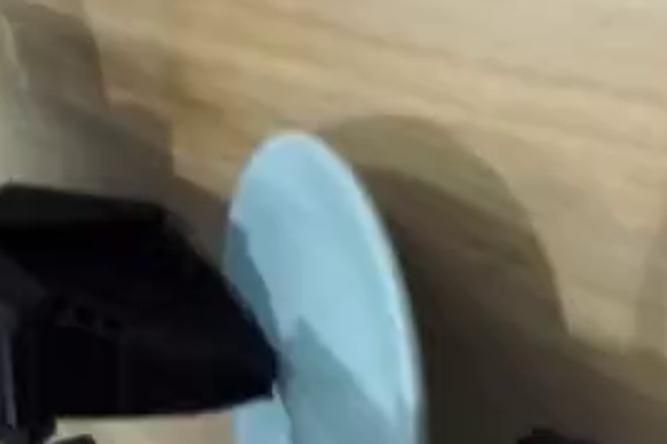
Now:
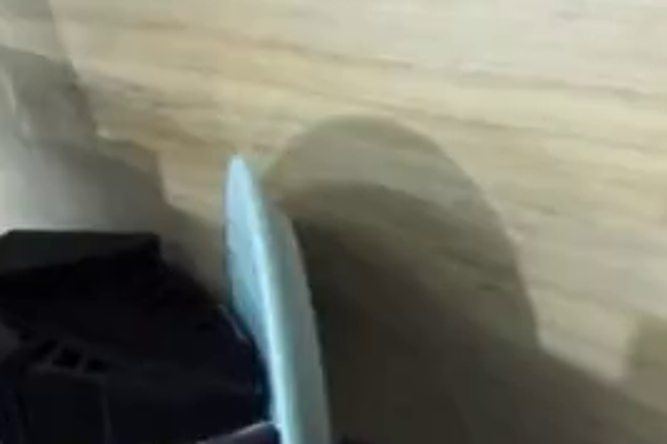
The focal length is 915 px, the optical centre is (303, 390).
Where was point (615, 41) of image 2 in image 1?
[651, 50]
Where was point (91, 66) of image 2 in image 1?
[108, 23]
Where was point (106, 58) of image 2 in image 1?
[122, 19]
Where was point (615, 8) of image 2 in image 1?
[655, 20]
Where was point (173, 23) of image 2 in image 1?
out of view
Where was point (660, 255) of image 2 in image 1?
out of view
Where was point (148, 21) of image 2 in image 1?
out of view
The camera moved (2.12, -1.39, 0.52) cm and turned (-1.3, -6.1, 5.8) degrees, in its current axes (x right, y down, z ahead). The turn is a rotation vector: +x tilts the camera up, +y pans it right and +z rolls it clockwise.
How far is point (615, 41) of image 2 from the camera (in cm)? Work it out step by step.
In image 1: (651, 50)
Lens distortion: small
Without the rotation = (651, 50) rotated by (1.3, 6.1, -5.8) degrees = (731, -31)
Parallax in x = 731 - 615 = 116 px
Pixels from centre = 731 - 303 = 428 px
Depth = (focal length × move right - pixels from centre × move ahead) / parallax = (915 × 2.12 - 428 × 0.52) / 116 = (1939.8 - 222.56) / 116 = 1717.24 / 116 = 14.8 cm
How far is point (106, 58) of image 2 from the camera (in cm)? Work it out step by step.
In image 1: (122, 19)
Lens distortion: small
Without the rotation = (122, 19) rotated by (1.3, 6.1, -5.8) degrees = (183, 17)
Parallax in x = 183 - 106 = 77 px
Pixels from centre = 183 - 303 = -120 px
Depth = (focal length × move right - pixels from centre × move ahead) / parallax = (915 × 2.12 - (-120) × 0.52) / 77 = (1939.8 - (-62.4)) / 77 = 2002.2 / 77 = 26.0 cm
